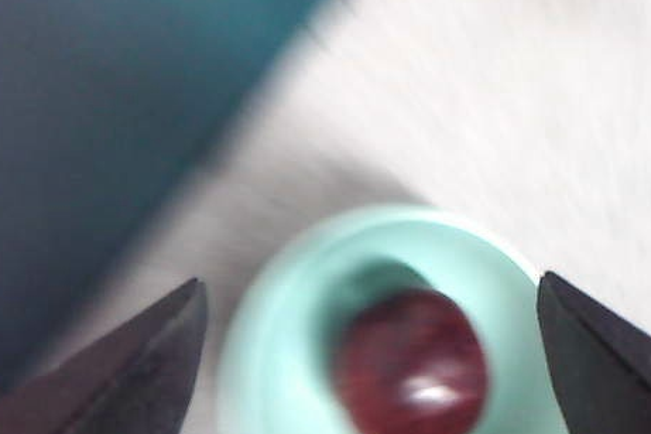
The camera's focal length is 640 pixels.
In the wrist camera image, what side-to-side and up-down translation aligns the tool tip with the red apple in millimeters? A rough figure will do. Tell me briefly.
=> 11 mm right and 80 mm down in the gripper frame.
Determine if the end effector, advanced 200 mm along its pointing direction, would still be short of the red apple.
=> No
